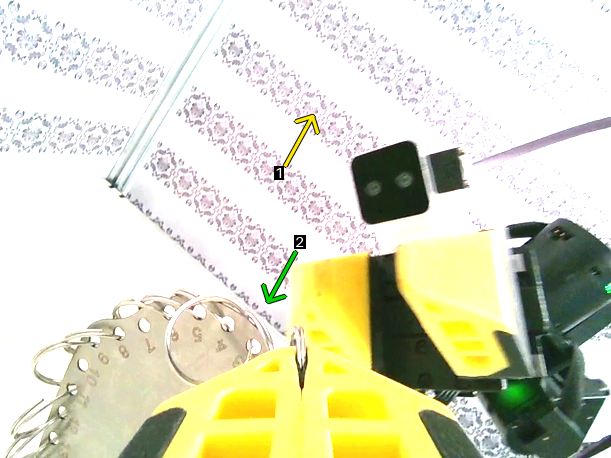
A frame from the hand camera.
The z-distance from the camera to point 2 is 760 mm.
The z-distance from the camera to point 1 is 676 mm.
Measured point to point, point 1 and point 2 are 369 mm apart.
